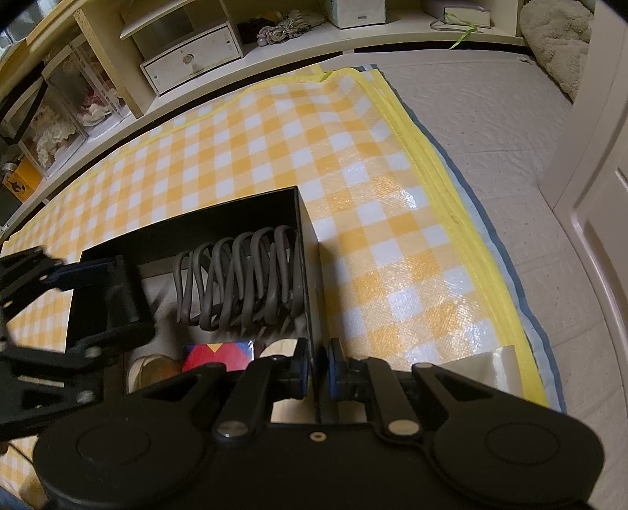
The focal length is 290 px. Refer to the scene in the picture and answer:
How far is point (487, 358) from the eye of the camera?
0.135 metres

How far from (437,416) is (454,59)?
19.13 inches

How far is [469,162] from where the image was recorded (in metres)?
0.247

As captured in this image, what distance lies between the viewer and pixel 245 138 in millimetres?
279

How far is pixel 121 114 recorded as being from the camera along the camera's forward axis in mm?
398

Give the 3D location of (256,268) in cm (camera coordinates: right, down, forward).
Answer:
(-3.8, -0.2, 16.8)

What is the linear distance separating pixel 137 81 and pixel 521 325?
598mm

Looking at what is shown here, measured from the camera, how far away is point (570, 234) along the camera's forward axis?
202mm

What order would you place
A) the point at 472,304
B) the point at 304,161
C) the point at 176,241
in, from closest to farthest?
the point at 472,304
the point at 176,241
the point at 304,161

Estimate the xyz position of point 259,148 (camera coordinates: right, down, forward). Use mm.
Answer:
(-61, -123, 270)

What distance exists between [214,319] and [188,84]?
44.0cm

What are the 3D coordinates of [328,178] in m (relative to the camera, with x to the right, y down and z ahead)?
(0.007, -0.079, 0.239)

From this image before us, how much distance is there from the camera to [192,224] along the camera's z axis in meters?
0.181

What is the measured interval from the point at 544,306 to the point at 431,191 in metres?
0.132

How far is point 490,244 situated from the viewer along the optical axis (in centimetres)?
19.4

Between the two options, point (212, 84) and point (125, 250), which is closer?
point (125, 250)

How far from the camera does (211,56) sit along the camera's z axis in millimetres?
370

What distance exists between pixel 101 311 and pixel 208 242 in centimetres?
12.3

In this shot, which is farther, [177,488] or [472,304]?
[472,304]

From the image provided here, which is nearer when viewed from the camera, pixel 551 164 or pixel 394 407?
pixel 394 407

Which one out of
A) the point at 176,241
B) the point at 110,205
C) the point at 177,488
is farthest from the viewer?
the point at 110,205

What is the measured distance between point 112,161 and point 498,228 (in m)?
0.475

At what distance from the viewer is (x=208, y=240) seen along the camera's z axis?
7.67 inches
